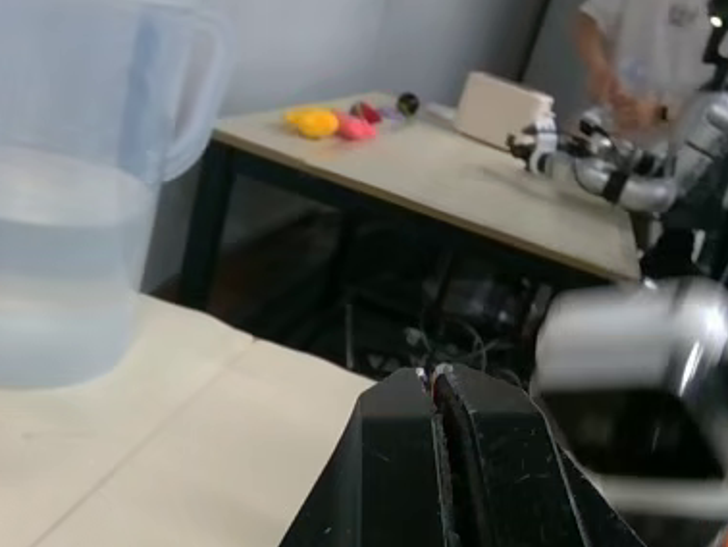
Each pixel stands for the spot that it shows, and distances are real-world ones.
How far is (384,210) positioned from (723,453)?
1099 mm

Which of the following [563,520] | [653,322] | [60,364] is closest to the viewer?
[563,520]

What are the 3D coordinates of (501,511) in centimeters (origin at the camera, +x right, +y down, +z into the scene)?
(1.2, 2.0, 6.4)

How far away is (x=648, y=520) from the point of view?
0.619 feet

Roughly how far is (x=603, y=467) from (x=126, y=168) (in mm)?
400

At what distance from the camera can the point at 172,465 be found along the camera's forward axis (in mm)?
466

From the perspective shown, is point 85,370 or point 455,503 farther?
point 85,370

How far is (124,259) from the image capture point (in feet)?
1.75

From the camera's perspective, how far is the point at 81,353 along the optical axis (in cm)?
51.9

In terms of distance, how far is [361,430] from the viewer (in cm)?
7.2

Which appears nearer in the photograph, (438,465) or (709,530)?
(438,465)

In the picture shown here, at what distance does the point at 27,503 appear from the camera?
0.40 metres

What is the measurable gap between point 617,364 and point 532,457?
0.11 m

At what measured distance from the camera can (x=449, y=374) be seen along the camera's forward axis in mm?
84

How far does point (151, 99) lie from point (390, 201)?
0.78 m

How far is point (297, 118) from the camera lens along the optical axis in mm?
1452

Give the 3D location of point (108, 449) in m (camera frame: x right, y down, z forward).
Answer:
(-0.159, 0.110, 0.463)

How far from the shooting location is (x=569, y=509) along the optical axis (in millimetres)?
65

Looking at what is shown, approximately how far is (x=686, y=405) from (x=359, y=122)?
144.9 centimetres

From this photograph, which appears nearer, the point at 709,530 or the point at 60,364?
the point at 709,530

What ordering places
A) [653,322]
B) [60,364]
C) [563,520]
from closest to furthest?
[563,520] < [653,322] < [60,364]

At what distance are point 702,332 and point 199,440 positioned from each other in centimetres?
39.4

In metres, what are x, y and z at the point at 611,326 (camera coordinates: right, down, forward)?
(0.058, 0.013, 0.177)
